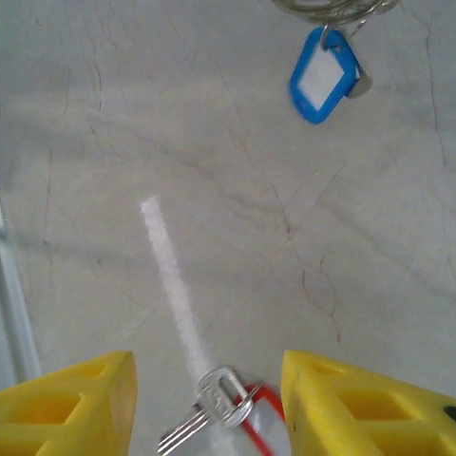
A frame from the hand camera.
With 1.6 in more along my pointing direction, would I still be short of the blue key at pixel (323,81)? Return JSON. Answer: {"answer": true}
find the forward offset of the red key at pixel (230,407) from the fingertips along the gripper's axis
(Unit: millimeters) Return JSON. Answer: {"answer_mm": 47}
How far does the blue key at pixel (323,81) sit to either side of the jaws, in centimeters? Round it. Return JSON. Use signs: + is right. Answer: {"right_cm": 5}
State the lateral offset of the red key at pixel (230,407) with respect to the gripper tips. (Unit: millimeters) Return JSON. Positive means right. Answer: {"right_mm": 11}
